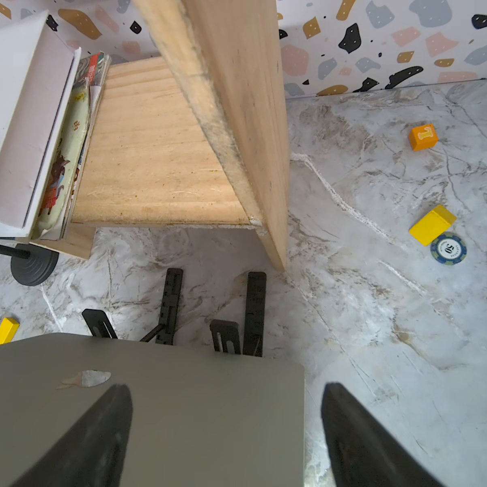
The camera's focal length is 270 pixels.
The blue poker chip — how wide is it in reality? A rough figure will do. Write numbers in words. Four centimetres
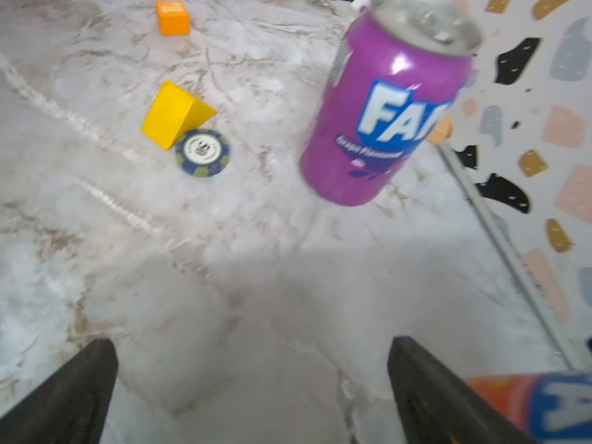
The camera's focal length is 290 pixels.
The purple can — how wide is it in reality? A rough figure will do. Write numbers in words. Six centimetres
